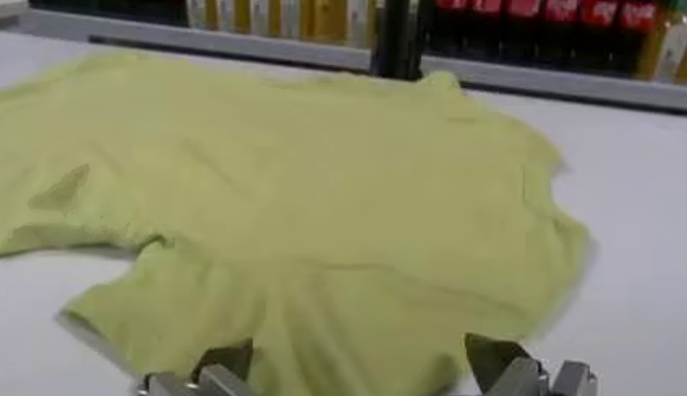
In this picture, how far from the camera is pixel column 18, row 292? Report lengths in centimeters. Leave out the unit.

26.6

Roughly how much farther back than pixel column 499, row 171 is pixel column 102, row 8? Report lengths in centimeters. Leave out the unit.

84.0

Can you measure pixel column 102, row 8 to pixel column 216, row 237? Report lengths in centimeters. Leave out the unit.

116.7

